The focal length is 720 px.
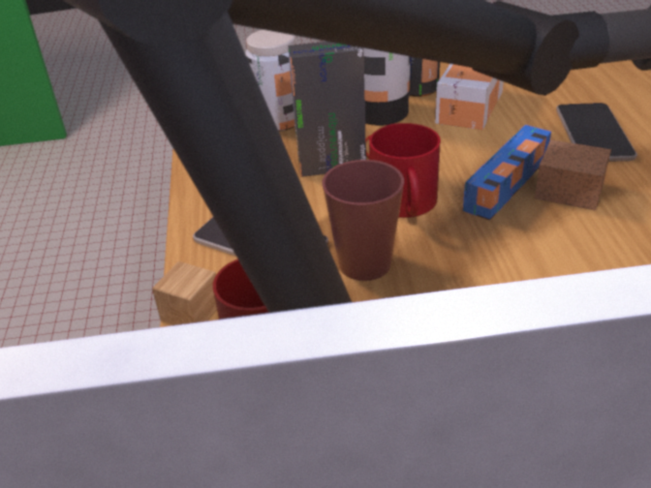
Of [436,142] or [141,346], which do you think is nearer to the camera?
[141,346]

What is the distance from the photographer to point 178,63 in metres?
0.289

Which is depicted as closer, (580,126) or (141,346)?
(141,346)

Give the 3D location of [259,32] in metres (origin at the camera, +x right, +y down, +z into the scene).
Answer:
(-0.098, -0.312, 1.059)

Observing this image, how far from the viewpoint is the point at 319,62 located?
2.936ft

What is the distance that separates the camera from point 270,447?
0.222 meters

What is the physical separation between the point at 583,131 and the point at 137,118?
202.8 centimetres

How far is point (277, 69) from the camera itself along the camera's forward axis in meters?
1.032

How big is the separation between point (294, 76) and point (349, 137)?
0.116m

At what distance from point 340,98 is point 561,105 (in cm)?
37.8

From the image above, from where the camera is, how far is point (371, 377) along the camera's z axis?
208 millimetres

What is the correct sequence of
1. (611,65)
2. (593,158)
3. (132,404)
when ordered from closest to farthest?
(132,404) → (593,158) → (611,65)

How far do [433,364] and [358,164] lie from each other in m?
0.607

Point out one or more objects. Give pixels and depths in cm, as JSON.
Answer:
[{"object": "jar", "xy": [273, 73], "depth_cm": 103.5}, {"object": "box", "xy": [466, 98], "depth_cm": 104.7}, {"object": "cube", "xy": [185, 294], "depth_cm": 73.9}]

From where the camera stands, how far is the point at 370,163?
800 millimetres

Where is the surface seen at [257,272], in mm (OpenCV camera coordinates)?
(-37, 16, 394)

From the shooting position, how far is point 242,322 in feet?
0.699

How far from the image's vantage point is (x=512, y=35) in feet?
1.804
